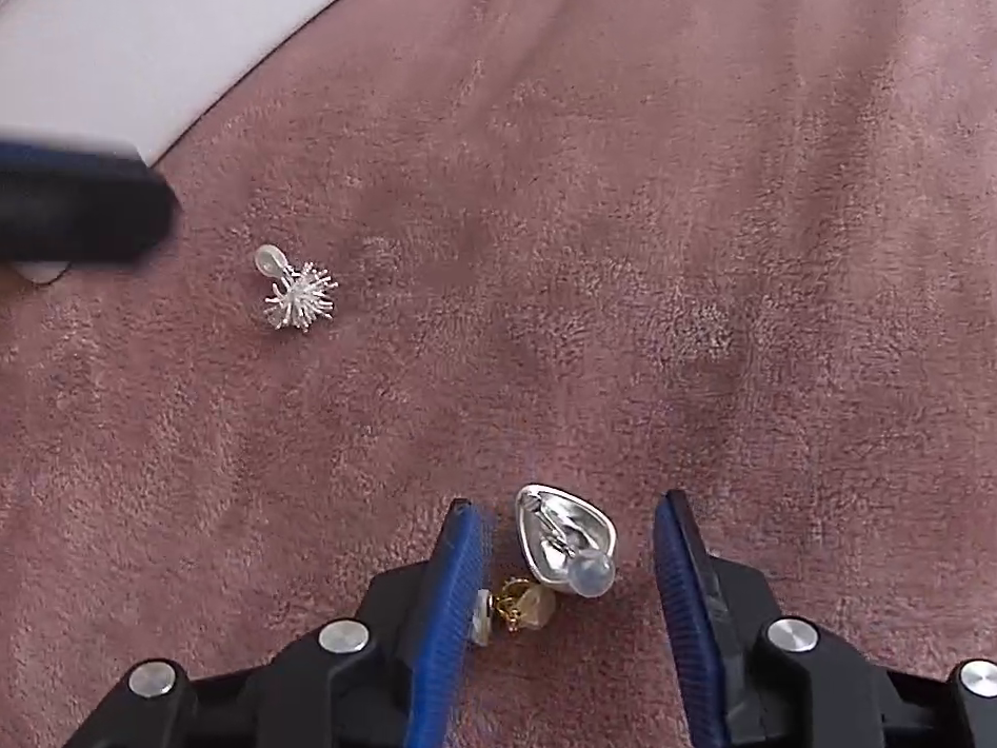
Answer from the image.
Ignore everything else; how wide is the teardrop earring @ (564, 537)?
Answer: Just about 2.0 cm.
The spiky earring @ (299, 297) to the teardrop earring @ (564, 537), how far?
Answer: They're about 9.6 cm apart.
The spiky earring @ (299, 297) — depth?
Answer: About 16.4 cm from the camera.
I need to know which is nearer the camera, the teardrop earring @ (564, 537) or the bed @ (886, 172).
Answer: Pretty sure it's the teardrop earring.
